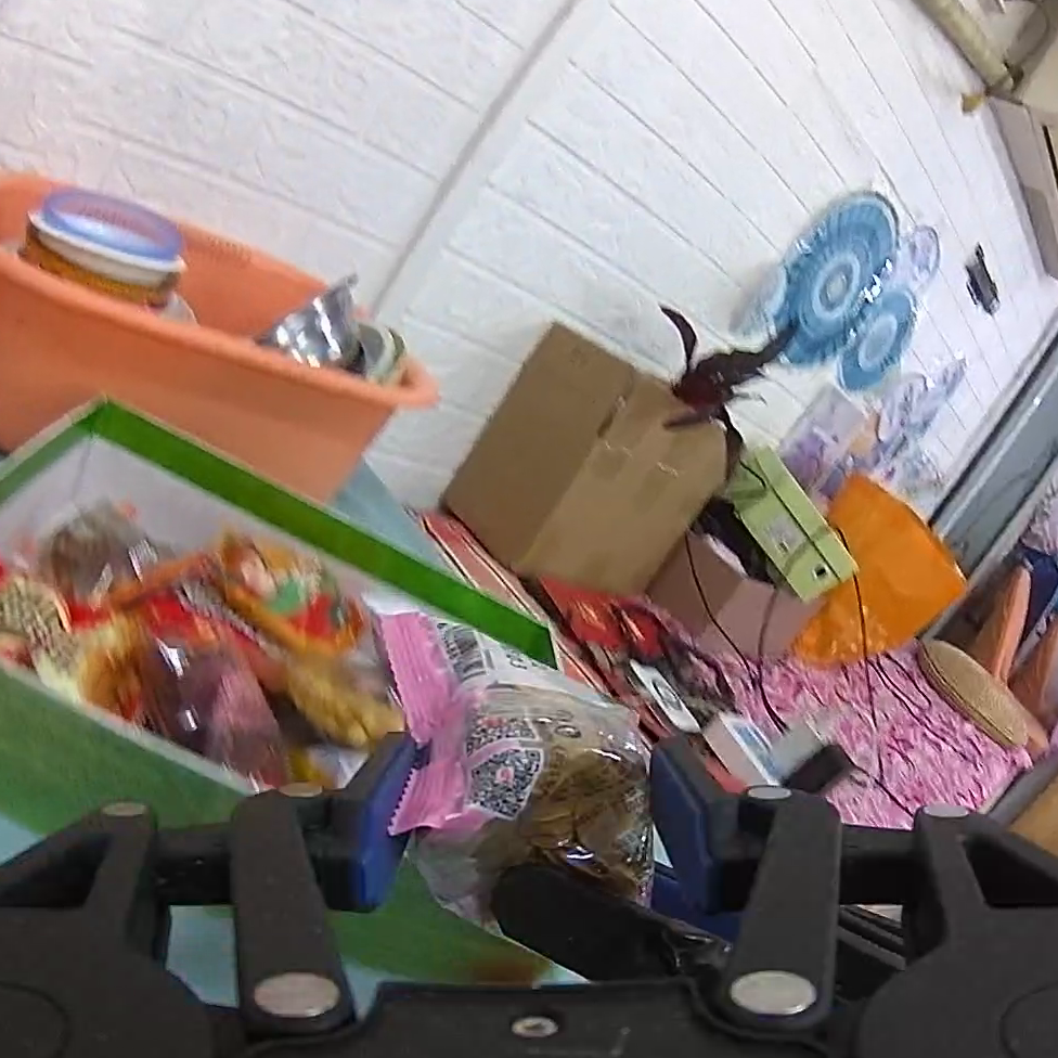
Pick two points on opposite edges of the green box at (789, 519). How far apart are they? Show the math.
Real span ≈ 8.8 cm
Edge pixels: (759, 542), (812, 503)
Apparent span = √((812 − 759)² + (542 − 503)²) = 66 px
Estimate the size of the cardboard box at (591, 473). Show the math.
Real span ≈ 25.2 cm
Edge pixels: (527, 575), (653, 376)
Apparent span = √((653 − 527)² + (575 − 376)²) = 236 px
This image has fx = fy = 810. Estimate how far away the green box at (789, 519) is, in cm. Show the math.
Distance from the camera = focal length × real span / apparent span = 810 × 8.8 / 66 = 108.0 cm
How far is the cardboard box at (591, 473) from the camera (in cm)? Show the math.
Distance from the camera = focal length × real span / apparent span = 810 × 25.2 / 236 = 86.5 cm
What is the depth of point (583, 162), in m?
0.749
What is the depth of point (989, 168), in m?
1.153
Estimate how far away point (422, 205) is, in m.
0.686
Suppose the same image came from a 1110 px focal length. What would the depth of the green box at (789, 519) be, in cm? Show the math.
Distance from the camera = focal length × real span / apparent span = 1110 × 8.8 / 66 = 148.0 cm
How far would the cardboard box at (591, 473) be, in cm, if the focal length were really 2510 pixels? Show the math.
Distance from the camera = focal length × real span / apparent span = 2510 × 25.2 / 236 = 268.0 cm
